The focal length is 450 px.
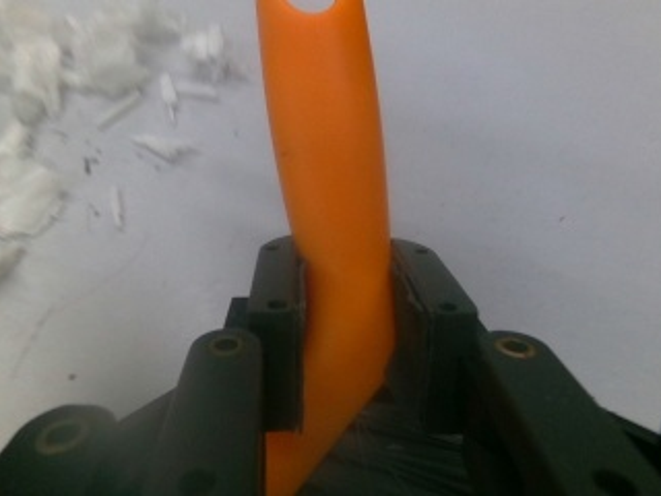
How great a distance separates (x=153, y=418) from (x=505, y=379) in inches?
2.02

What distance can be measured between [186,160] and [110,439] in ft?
0.474

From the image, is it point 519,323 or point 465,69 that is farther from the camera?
point 465,69

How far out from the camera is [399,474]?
126mm

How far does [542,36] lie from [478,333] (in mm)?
206

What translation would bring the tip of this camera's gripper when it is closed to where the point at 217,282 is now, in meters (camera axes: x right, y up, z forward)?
(-0.043, -0.004, 0.050)

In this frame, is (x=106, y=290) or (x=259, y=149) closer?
(x=106, y=290)

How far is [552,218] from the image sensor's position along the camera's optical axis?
0.181 metres

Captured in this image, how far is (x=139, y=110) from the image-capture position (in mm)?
194

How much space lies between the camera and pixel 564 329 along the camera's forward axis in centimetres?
16.2

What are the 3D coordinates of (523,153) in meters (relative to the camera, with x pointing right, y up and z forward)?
(0.081, 0.040, 0.194)

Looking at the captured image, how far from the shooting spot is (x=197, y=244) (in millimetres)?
168

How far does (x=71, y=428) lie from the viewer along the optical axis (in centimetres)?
5.8

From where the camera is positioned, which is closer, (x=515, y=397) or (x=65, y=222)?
(x=515, y=397)

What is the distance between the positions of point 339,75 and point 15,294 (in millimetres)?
145

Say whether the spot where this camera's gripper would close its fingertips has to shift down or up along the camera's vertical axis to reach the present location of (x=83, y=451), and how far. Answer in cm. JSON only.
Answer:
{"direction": "down", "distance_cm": 1.7}

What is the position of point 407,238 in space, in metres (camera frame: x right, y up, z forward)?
(0.029, 0.004, 0.174)

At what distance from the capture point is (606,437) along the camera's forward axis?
5.4cm

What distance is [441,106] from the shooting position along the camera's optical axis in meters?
0.203

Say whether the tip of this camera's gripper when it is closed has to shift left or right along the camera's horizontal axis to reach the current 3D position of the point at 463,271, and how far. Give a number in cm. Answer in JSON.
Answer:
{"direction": "right", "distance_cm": 4.7}

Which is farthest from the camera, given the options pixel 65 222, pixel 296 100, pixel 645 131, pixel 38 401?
pixel 645 131

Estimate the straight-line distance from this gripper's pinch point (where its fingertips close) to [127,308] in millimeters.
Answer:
88

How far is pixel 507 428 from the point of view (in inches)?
2.35

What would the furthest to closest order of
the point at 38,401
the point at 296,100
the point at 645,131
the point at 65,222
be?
the point at 645,131 > the point at 65,222 > the point at 38,401 > the point at 296,100

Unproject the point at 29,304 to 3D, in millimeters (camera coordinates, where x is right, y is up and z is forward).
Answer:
(-109, -21, 155)

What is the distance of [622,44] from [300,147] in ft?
0.710

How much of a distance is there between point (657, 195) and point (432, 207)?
9.2 cm
